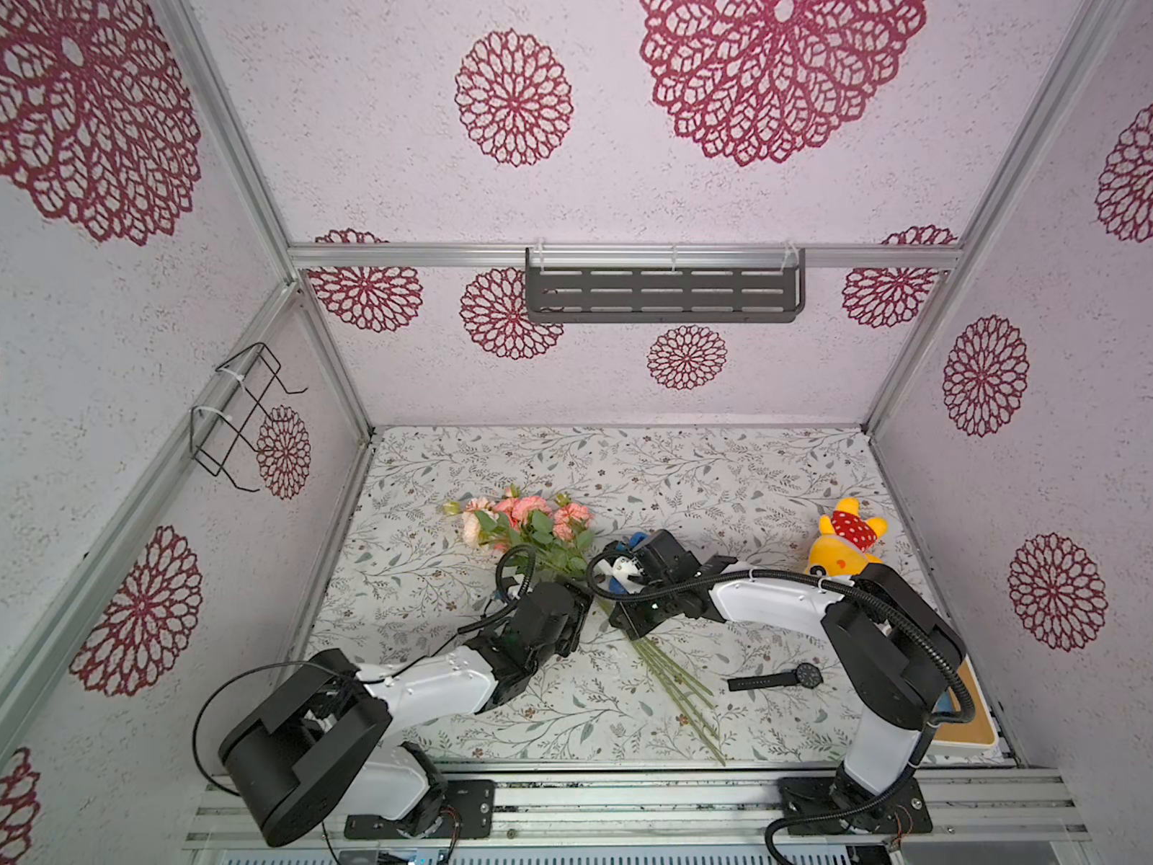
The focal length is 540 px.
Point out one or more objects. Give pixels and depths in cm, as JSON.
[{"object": "wooden lid tissue box", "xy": [977, 737], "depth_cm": 76.5}, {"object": "yellow plush toy red hat", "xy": [847, 541], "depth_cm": 96.4}, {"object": "black wristwatch", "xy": [811, 675], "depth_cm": 87.1}, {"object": "right black corrugated cable", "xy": [837, 582], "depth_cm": 54.3}]
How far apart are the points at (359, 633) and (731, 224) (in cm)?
95.3
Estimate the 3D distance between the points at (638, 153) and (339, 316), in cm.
63.6
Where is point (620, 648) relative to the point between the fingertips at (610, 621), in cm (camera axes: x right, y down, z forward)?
1.6, 4.6, 0.2
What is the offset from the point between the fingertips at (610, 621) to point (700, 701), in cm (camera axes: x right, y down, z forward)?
13.8, 10.4, -7.4
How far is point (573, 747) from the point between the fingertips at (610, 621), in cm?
20.1
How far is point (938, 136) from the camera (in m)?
0.818
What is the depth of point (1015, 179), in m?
0.838
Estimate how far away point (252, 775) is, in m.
0.430
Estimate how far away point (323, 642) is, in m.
0.914
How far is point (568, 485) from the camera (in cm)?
113.9
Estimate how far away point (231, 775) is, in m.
0.440
